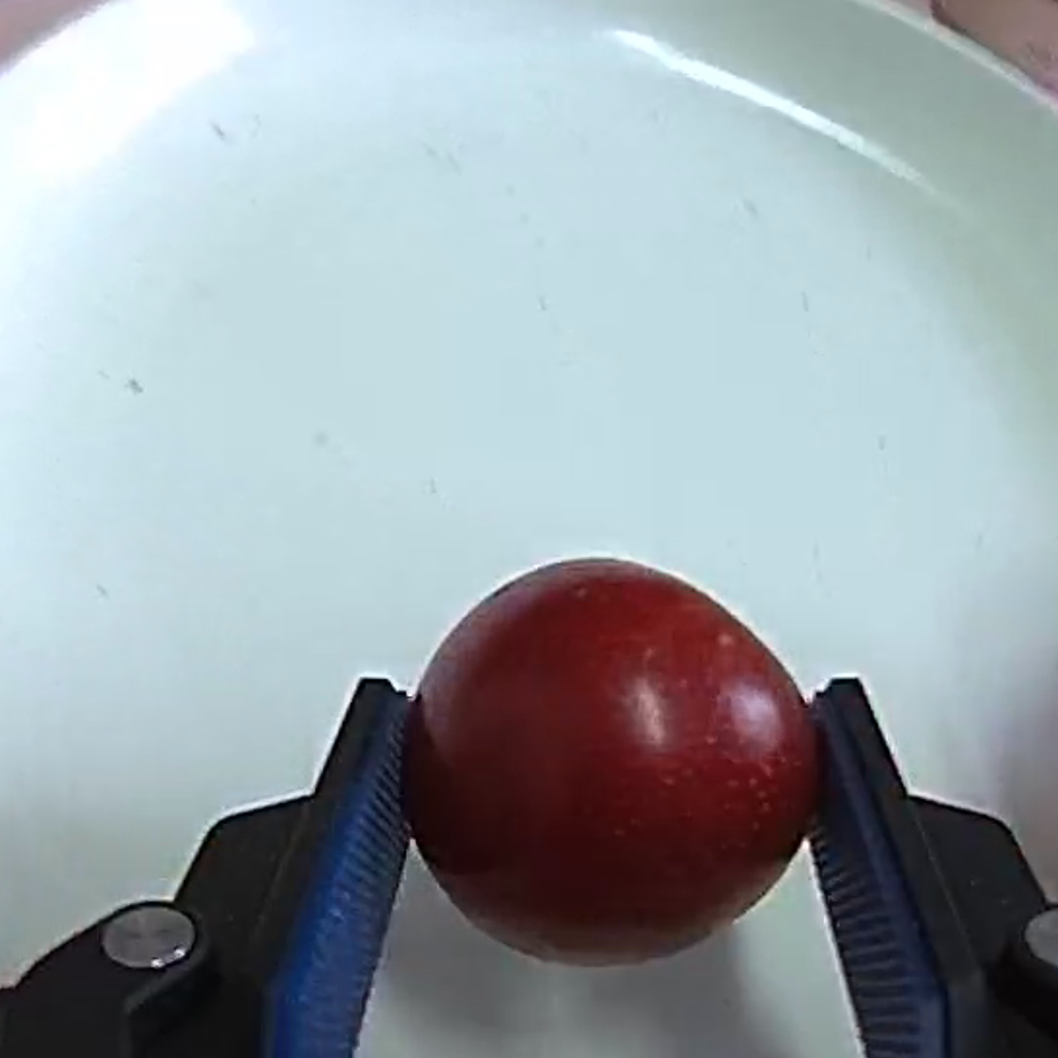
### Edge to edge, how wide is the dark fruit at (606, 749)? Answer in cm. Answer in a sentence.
Width-wise, the dark fruit at (606, 749) comes in at 3.9 cm.

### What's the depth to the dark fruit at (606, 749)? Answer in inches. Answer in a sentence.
The distance between the lens and the dark fruit at (606, 749) is 4.0 in.

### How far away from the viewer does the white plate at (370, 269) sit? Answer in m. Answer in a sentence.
The range from the camera to the white plate at (370, 269) is 0.215 m.

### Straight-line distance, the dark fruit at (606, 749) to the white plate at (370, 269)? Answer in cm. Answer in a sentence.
Measured point to point, the dark fruit at (606, 749) and the white plate at (370, 269) are 13.4 cm apart.

